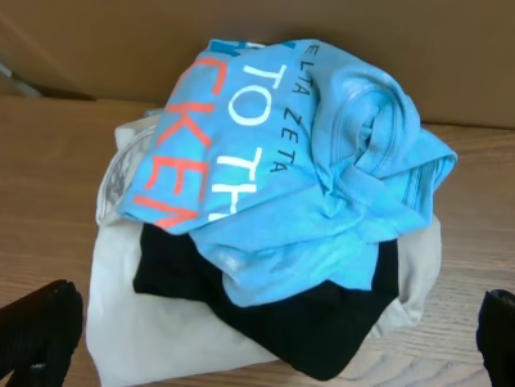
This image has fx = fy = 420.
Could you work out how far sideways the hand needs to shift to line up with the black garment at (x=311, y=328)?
About 2.3 centimeters to the right, I think.
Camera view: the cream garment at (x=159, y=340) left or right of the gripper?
Should be left.
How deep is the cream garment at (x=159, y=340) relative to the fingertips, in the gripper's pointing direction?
17.2 centimeters or so.
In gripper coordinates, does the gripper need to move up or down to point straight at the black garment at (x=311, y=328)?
Shift down.
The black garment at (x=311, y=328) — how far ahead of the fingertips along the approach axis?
Close to 16.1 centimeters.
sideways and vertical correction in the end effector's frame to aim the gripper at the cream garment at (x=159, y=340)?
You'd move 10.2 centimeters to the left and 21.7 centimeters down.
